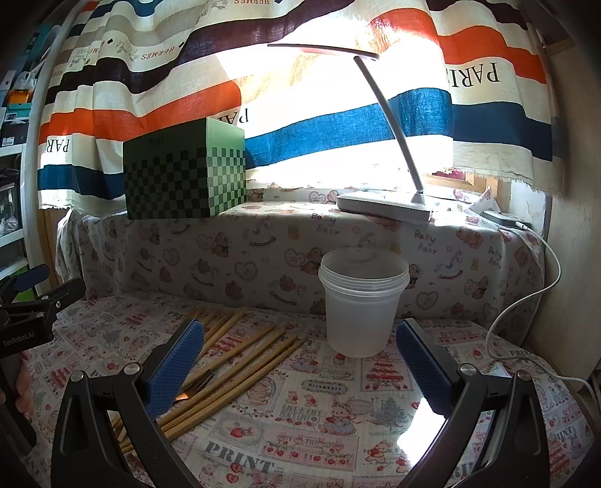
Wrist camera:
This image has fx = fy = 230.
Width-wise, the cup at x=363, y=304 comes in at 7.6cm.
